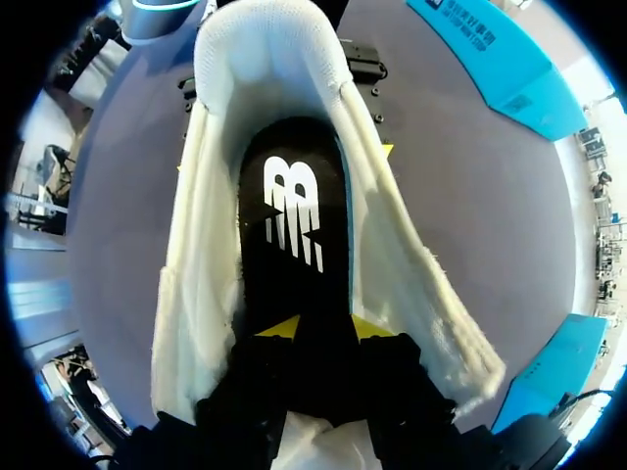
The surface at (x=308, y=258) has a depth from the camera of 4 inches.
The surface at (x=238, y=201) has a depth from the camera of 4 inches.
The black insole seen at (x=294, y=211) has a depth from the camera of 4 inches.
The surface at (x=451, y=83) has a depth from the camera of 7 inches.
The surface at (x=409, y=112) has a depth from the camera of 6 inches.
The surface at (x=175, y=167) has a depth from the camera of 5 inches.
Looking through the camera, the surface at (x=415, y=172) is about 6 inches away.
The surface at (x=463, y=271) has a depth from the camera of 6 inches.
